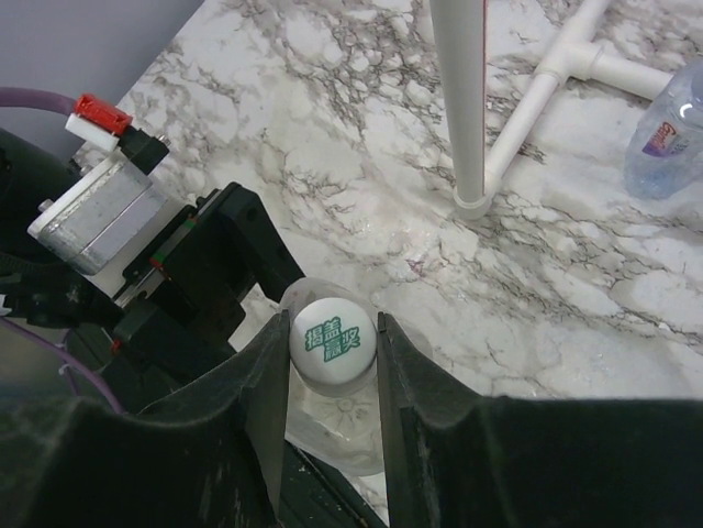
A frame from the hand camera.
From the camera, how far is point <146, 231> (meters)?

0.208 meters

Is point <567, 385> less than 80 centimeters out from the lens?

yes

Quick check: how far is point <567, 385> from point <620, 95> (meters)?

0.299 meters

